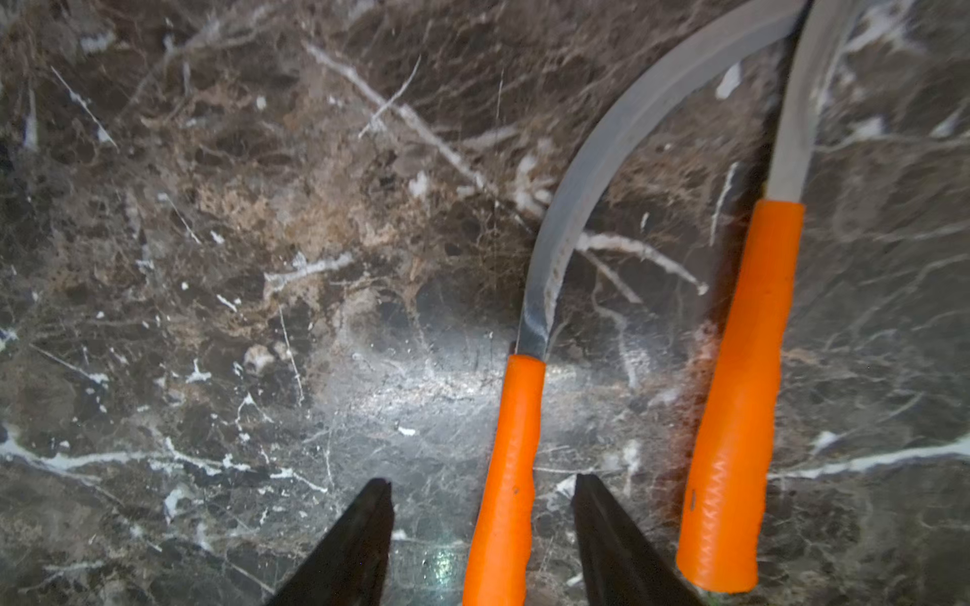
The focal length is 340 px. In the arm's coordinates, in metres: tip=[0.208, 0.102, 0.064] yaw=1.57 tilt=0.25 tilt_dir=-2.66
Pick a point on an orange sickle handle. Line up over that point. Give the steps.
Orange sickle handle: at (735, 434)
Spot straight below the gripper: (499, 401)
Offset right in the image ≈ 0.089 m
Offset up in the image ≈ -0.003 m
Image right, in the arm's axes = (cos(yaw), sin(yaw)) = (cos(1.57), sin(1.57)) = (0.001, 1.000)
Image up, in the arm's axes = (-sin(yaw), cos(yaw)) = (-1.000, 0.001)
Move = offset right × image right + offset up × image up = 0.089 × (0.001, 1.000) + (-0.003) × (-1.000, 0.001) = (0.003, 0.089) m
Goal = tip + move = (0.208, 0.102) + (0.003, 0.089) = (0.211, 0.191) m
Length of the move = √(0.003² + 0.089²) = 0.089 m
Already lined up (within 0.02 m)? 0.089 ≥ 0.02, so no
